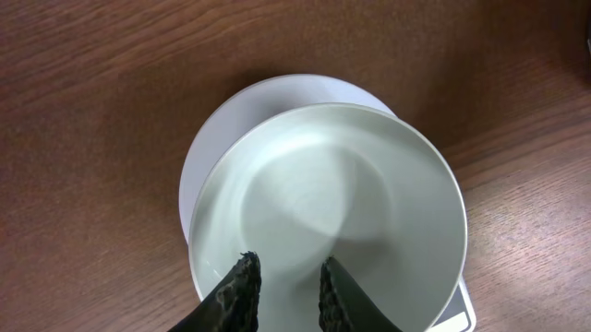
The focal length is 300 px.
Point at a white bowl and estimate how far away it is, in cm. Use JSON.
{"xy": [331, 183], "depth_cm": 17.2}
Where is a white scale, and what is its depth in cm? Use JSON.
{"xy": [280, 93], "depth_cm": 16.6}
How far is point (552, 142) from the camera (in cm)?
22.4
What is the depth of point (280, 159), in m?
0.165
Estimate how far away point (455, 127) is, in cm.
21.7
